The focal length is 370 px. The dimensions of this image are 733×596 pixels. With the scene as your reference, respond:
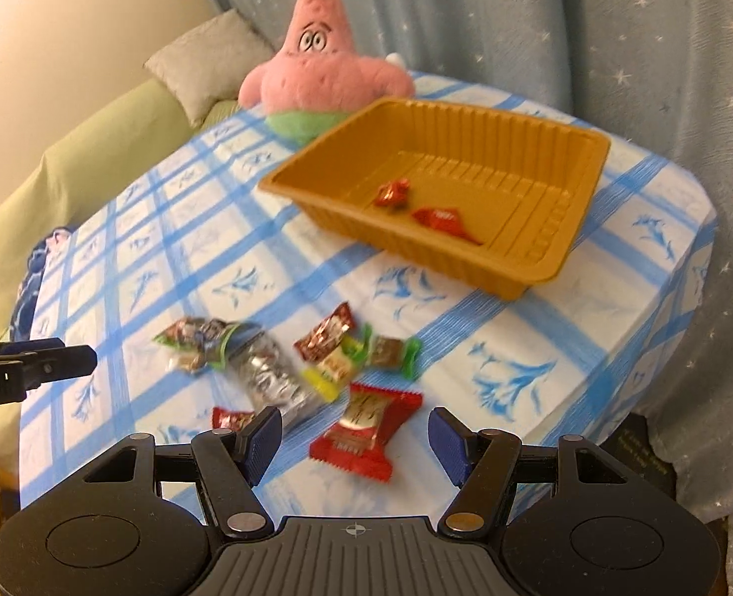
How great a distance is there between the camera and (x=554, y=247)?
0.671ft

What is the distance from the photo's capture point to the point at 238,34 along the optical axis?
3.760 feet

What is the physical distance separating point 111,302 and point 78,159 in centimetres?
118.5

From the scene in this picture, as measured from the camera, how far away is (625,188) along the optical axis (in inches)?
12.49

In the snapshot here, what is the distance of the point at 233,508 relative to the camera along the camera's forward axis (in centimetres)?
5.7

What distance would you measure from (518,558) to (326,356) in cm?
23.2

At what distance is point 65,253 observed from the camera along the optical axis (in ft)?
1.884

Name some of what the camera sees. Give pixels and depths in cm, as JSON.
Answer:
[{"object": "large red packet", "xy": [364, 429], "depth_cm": 19.8}, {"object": "silver foil bar", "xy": [272, 373], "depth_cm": 25.4}, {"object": "green-ended candy", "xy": [388, 351], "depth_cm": 24.9}, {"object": "small red-brown wrapper", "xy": [326, 332], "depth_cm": 27.4}, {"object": "yellow-green sweet", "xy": [328, 371], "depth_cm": 25.7}]

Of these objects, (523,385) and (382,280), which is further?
(382,280)

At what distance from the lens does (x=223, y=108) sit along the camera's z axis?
107.4cm

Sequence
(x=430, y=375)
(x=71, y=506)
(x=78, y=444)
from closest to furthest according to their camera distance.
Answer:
(x=71, y=506) < (x=430, y=375) < (x=78, y=444)

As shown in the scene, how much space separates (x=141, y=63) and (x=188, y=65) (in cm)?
31.2

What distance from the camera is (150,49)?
3.674 ft

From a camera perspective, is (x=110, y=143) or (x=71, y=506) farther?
(x=110, y=143)

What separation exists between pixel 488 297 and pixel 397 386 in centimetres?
9.7

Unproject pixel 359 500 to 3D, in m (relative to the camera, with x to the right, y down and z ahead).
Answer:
(-0.004, 0.123, 0.203)

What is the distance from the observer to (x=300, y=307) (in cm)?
31.6

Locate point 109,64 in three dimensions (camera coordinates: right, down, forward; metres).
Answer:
(-1.055, -1.013, 1.052)
